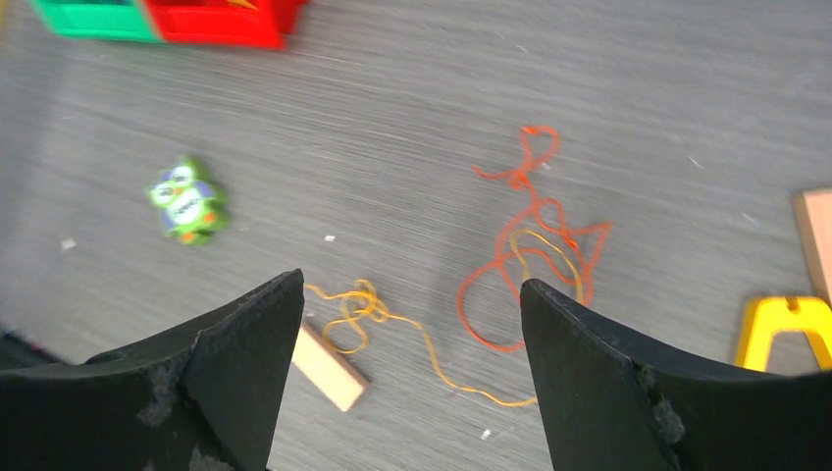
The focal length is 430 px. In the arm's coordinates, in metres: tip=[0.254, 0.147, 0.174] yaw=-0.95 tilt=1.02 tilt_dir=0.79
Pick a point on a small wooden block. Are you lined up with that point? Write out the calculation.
Small wooden block: pixel (325, 367)
Where the gripper would land if lowered straight down: (473, 285)
Gap right in the image ≈ -0.110 m
Gap up in the image ≈ -0.061 m
Image right, in the arm's axes = (cos(yaw), sin(yaw)) = (cos(-0.95), sin(-0.95)) = (0.582, -0.813)
Image up, in the arm's axes = (-sin(yaw), cos(yaw)) = (0.813, 0.582)
Move = gap right × image right + gap up × image up = -0.110 × (0.582, -0.813) + (-0.061) × (0.813, 0.582) = (-0.114, 0.054) m
Goal = tip + move = (0.254, 0.147) + (-0.114, 0.054) = (0.140, 0.201) m
Distance to move = √((-0.114)² + 0.054²) = 0.126 m
Lined up (within 0.02 m)? 0.126 ≥ 0.02, so no
